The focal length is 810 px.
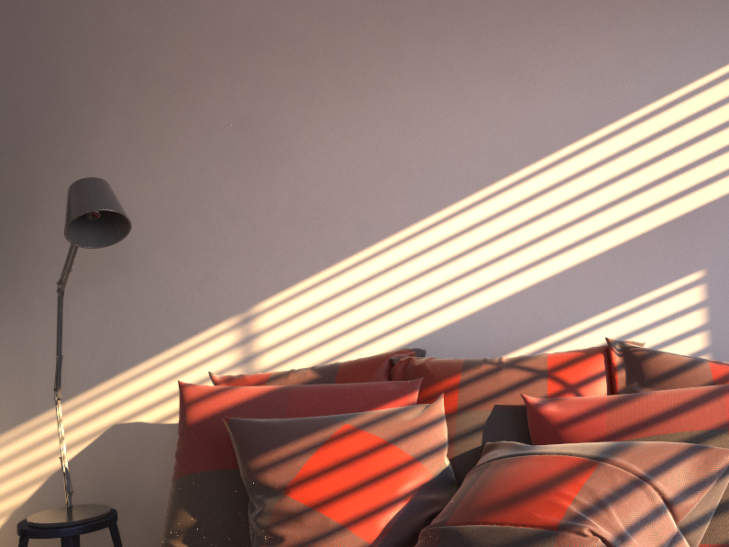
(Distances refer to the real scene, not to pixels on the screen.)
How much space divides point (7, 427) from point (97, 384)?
0.49 metres

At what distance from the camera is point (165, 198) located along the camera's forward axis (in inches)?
123

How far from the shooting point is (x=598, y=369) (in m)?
2.29

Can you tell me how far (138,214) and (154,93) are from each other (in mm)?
466

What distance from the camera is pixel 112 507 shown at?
318 cm

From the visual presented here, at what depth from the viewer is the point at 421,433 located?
6.99 feet

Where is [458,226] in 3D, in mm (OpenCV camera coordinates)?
(316, -157, 2709)

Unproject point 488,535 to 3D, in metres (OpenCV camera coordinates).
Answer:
(0.25, 0.52, 1.60)

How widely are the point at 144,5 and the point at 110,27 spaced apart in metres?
0.17

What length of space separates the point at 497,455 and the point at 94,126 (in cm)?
217

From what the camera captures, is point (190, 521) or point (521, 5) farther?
point (521, 5)

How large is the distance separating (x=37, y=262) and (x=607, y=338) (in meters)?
2.28

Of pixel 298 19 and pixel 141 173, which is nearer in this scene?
pixel 298 19

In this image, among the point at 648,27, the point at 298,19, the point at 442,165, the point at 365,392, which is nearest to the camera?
the point at 365,392

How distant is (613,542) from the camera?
1503 millimetres

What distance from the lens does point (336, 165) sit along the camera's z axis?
2.88m

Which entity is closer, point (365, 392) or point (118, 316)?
point (365, 392)

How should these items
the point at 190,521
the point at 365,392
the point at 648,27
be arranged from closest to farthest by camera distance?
the point at 190,521, the point at 365,392, the point at 648,27

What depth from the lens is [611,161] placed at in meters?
2.54

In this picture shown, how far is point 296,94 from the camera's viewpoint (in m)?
2.94

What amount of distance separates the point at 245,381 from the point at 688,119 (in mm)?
1628

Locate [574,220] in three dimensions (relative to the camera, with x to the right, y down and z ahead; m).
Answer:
(0.67, -0.17, 2.57)

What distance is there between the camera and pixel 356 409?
2315 millimetres
